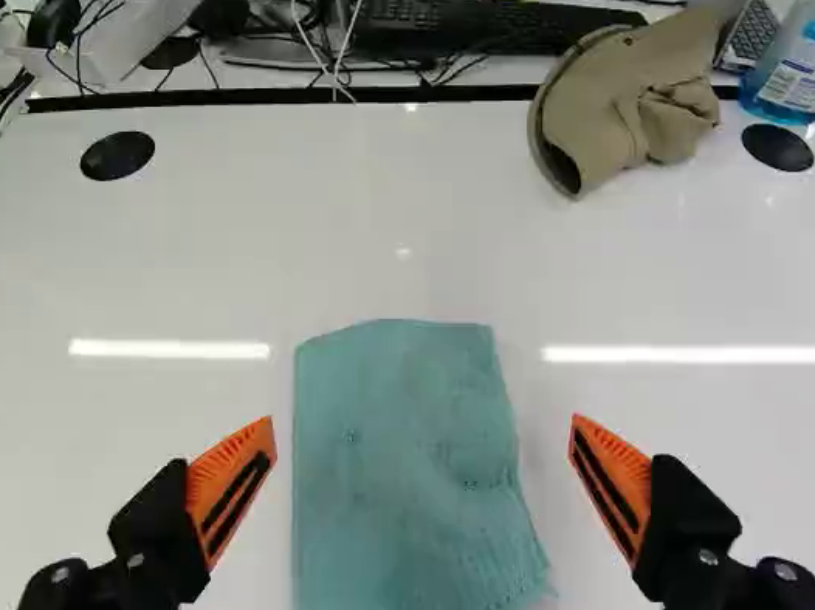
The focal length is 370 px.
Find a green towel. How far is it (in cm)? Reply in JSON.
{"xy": [419, 555], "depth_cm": 23.4}
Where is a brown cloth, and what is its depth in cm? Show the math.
Pixel: (628, 98)
Edges: (528, 136), (709, 70)
Size in pixels = sqrt((709 - 528)^2 + (136 - 70)^2) = 193 px
Real size ≈ 24.3 cm
Depth = focal length * real size / size in pixels = 370 * 24.3 / 193 = 46.6 cm
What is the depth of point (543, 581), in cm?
24.0
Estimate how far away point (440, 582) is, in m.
0.225
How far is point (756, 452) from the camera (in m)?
0.286
